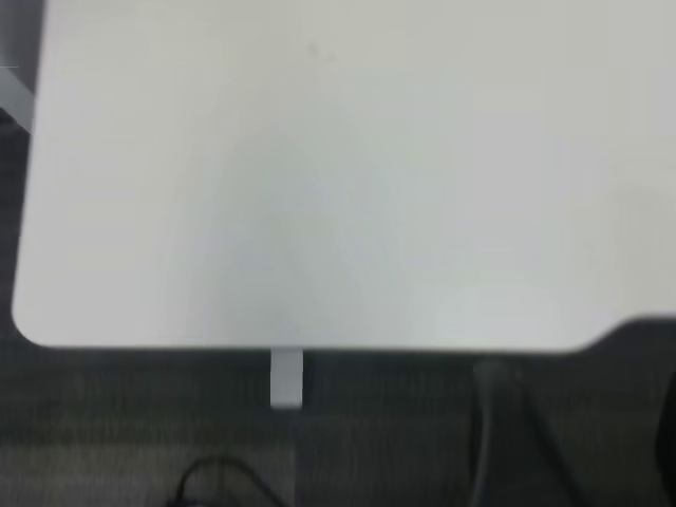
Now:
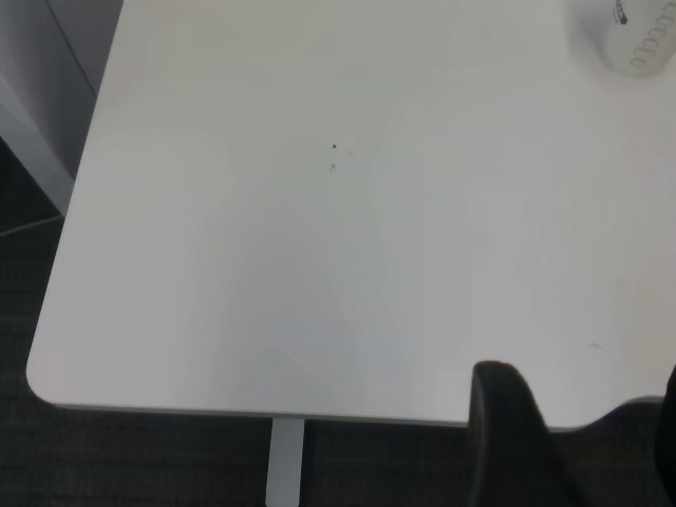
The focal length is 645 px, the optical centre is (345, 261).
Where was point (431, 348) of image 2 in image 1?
[428, 274]
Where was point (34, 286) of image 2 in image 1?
[19, 198]
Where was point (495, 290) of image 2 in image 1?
[493, 212]
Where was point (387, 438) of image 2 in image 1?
hidden
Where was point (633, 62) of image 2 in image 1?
out of view
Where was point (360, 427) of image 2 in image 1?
hidden
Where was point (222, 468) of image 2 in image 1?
[226, 369]
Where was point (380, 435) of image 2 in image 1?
hidden
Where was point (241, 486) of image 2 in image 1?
[245, 385]
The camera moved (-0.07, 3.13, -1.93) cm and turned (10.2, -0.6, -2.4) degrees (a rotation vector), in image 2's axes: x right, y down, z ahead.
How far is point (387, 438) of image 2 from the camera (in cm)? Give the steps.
In image 1: hidden, so can't triangulate
Depth by eye ~ 126.1 cm
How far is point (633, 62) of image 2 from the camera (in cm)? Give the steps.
In image 1: out of view, so can't triangulate
Depth by eye ~ 58.9 cm
